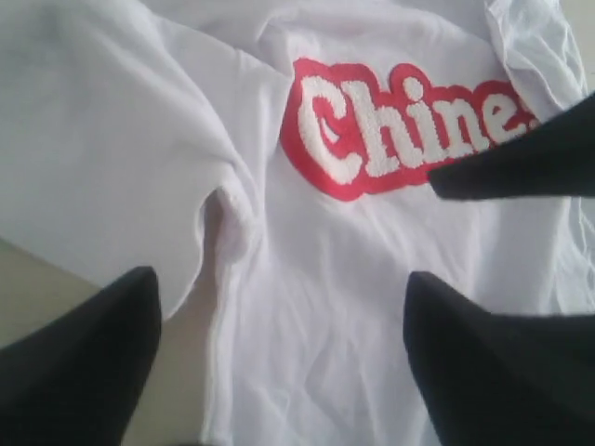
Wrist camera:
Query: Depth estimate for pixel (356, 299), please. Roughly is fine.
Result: The distance from the camera to pixel (356, 299) is 26 centimetres.
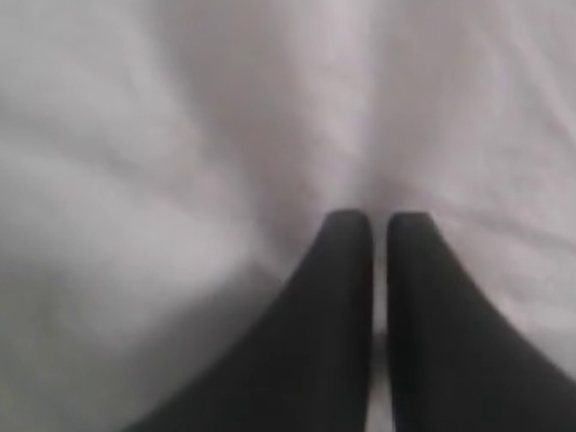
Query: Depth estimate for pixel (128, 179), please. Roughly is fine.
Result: The distance from the camera to pixel (128, 179) is 12 centimetres.
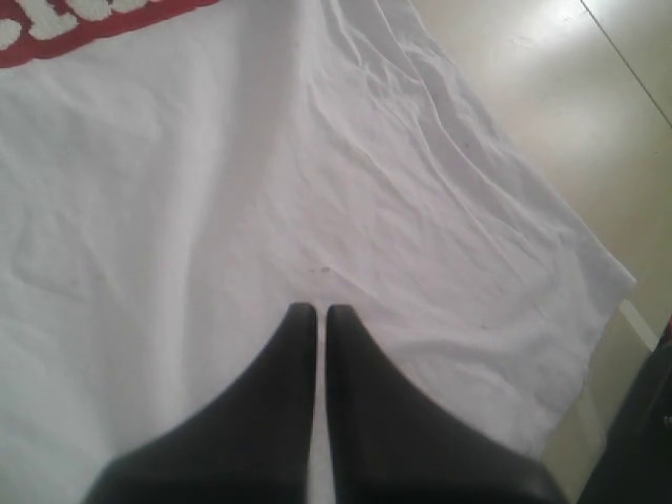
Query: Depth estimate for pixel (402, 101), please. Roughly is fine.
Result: The distance from the camera to pixel (402, 101) is 41 centimetres.
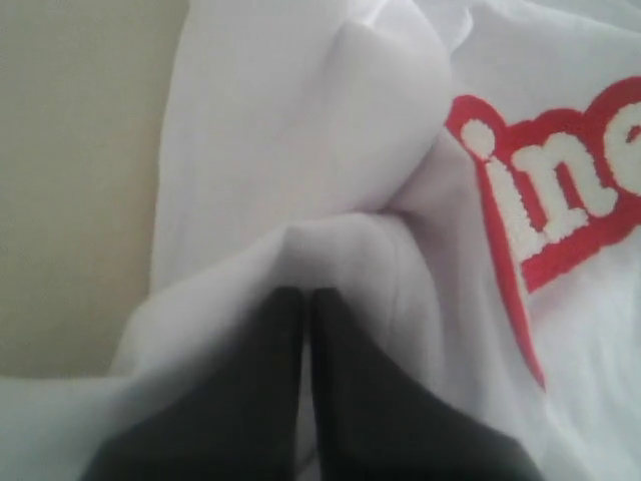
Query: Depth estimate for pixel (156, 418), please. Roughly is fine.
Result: The distance from the camera to pixel (156, 418) is 6 centimetres.
